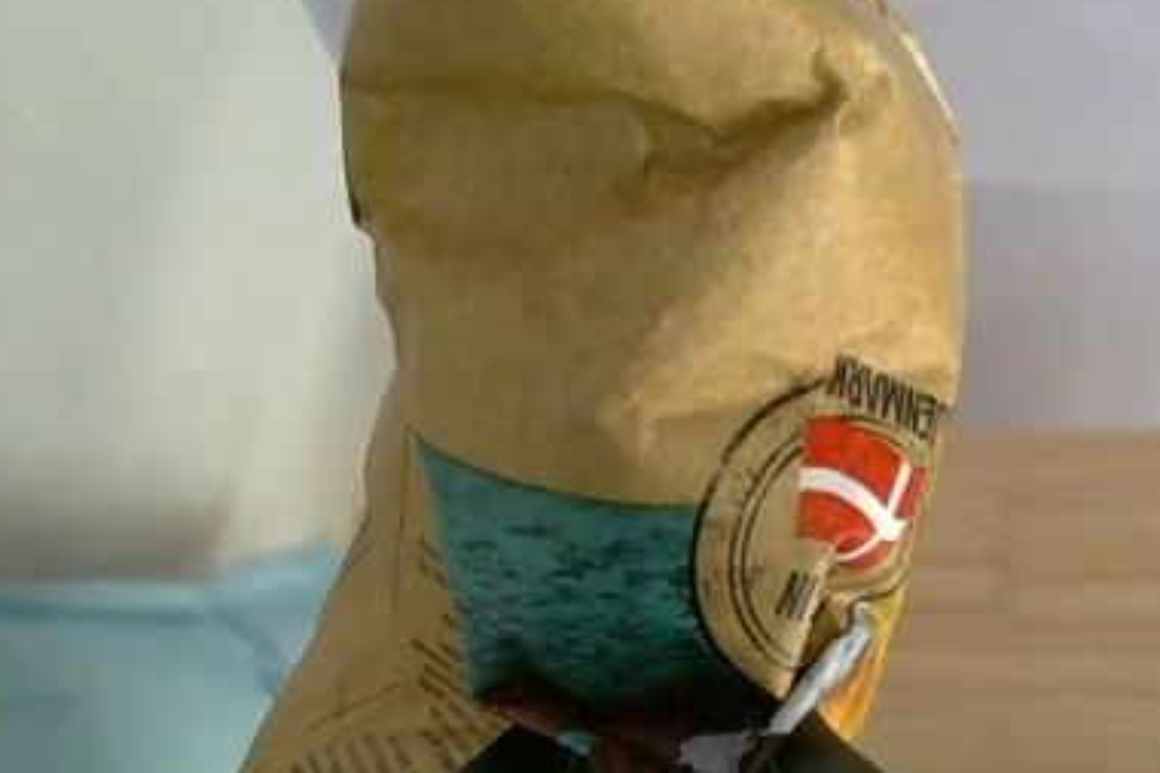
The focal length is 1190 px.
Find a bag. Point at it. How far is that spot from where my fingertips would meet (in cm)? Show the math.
Where the fingertips would meet: pixel (682, 658), depth ≈ 14.9 cm
Bag: pixel (654, 187), depth ≈ 9.2 cm
Ahead = object depth - fingertip depth = 9.2 - 14.9 = -5.7 cm
Right of the fingertips ≈ -0.1 cm
Down from the fingertips ≈ -4.4 cm
Total distance = sqrt(ahead^2 + right^2 + down^2) = sqrt((-5.7)^2 + (-0.1)^2 + (-4.4)^2) = 7.2 cm
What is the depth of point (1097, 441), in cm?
50.3
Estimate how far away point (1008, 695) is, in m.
0.449
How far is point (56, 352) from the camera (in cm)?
38.6
